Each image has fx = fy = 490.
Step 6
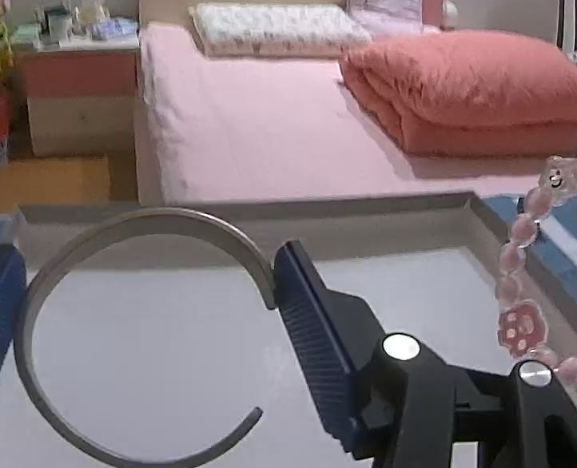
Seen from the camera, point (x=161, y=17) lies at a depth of 1.838 metres.
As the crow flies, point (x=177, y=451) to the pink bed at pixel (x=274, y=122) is 1.117 metres.
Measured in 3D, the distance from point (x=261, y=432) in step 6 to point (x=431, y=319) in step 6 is 0.129 metres.
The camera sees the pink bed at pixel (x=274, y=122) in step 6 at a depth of 1.248 metres.
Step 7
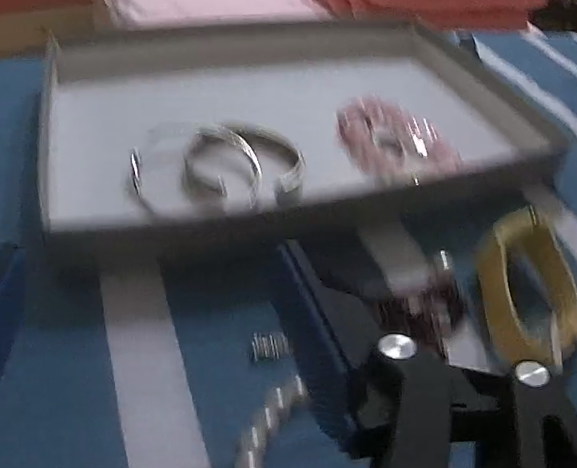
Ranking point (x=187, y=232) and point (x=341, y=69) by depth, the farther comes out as point (x=341, y=69).
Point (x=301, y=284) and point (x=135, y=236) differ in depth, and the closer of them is point (x=301, y=284).
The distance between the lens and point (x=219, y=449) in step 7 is 0.167 metres.
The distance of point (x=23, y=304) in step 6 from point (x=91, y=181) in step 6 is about 1.716 metres.
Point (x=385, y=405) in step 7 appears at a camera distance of 0.079 metres.
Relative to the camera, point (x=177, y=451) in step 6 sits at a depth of 0.198 metres.
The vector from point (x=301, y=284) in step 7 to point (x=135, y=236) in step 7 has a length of 0.109 metres.
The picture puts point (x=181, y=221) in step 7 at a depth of 0.197 metres.
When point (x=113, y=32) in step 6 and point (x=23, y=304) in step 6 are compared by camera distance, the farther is point (x=113, y=32) in step 6.
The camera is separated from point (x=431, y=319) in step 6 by 0.292 metres.
